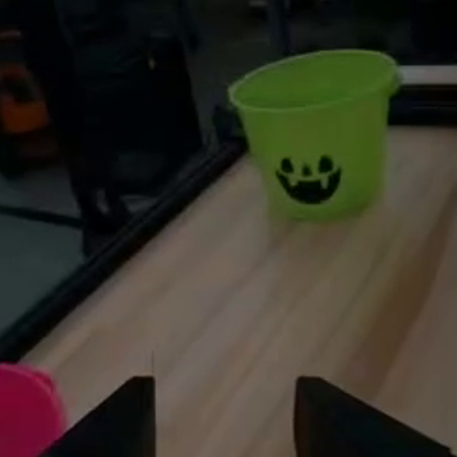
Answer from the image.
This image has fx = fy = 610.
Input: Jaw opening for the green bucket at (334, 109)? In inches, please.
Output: 4.7 inches
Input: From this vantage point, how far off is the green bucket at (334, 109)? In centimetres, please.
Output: 49.7 centimetres
